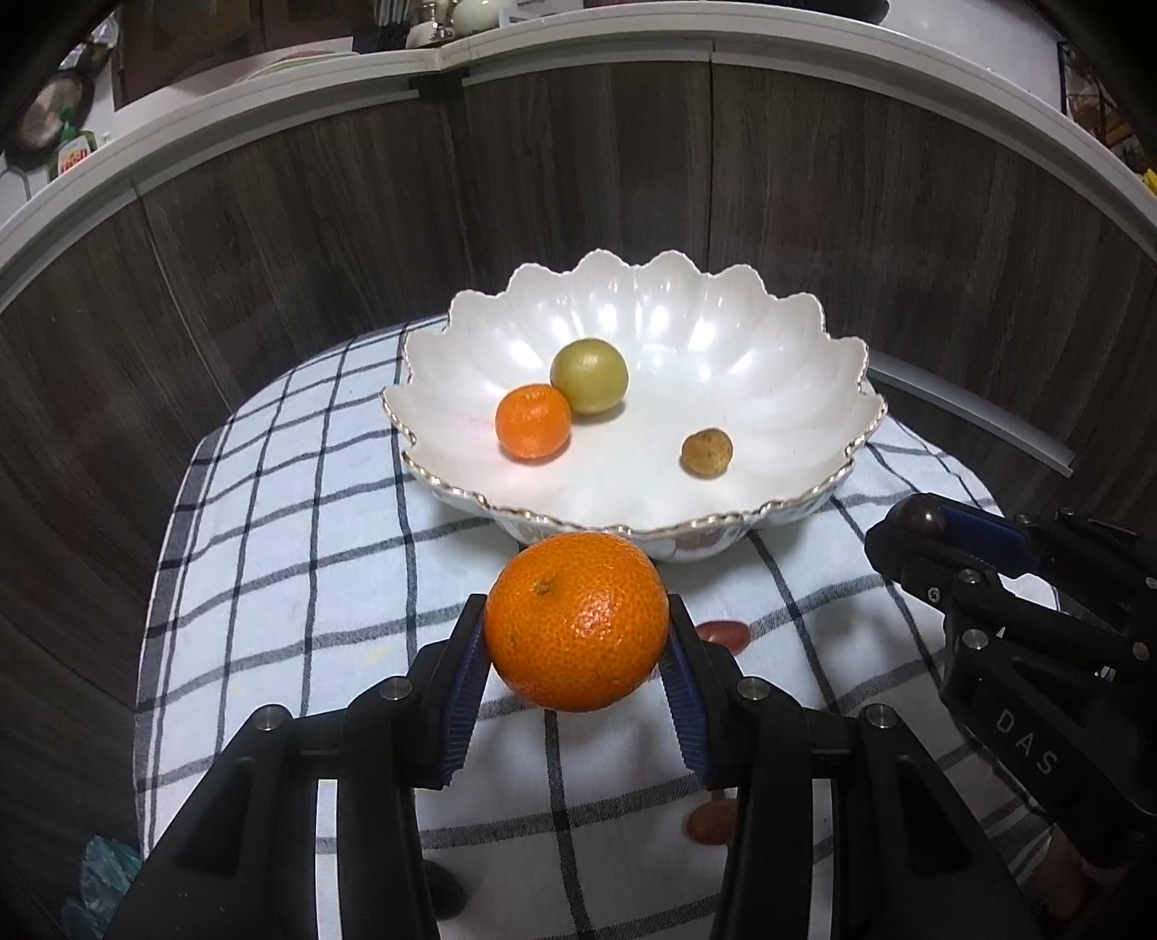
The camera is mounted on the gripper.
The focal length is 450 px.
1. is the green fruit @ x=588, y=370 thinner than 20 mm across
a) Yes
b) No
b
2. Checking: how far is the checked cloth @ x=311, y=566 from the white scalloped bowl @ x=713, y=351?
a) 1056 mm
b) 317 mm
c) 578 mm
b
